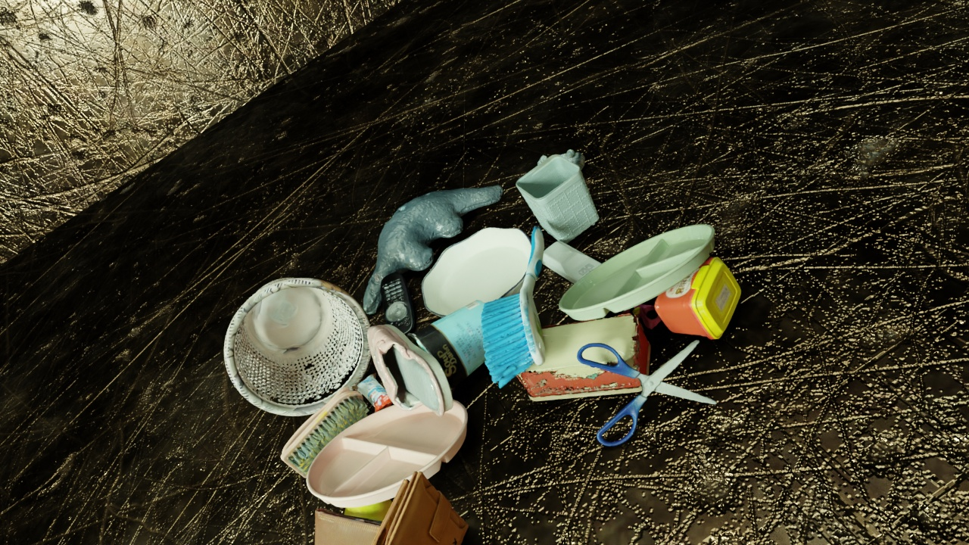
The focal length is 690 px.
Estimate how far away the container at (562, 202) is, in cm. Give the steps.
Edges: (541, 157), (586, 229)
Physical size across the line of sight ≈ 14.3 cm
Size in the image = √((586 - 541)² + (229 - 157)²) = 85 px
Depth = focal length × physical size / size in the image = 690 × 14.3 / 85 = 116.1 cm
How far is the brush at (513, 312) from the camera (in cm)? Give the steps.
Edges: (539, 226), (501, 387)
Physical size across the line of sight ≈ 23.5 cm
Size in the image = √((539 - 501)² + (387 - 226)²) = 165 px
Depth = focal length × physical size / size in the image = 690 × 23.5 / 165 = 98.3 cm
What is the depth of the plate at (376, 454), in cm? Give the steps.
Edges: (310, 493), (465, 409)
Physical size across the line of sight ≈ 23.7 cm
Size in the image = √((465 - 310)² + (493 - 409)²) = 176 px
Depth = focal length × physical size / size in the image = 690 × 23.7 / 176 = 92.9 cm
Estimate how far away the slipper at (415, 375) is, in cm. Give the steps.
Edges: (396, 327), (437, 414)
Physical size across the line of sight ≈ 13.9 cm
Size in the image = √((437 - 396)² + (414 - 327)²) = 96 px
Depth = focal length × physical size / size in the image = 690 × 13.9 / 96 = 99.9 cm
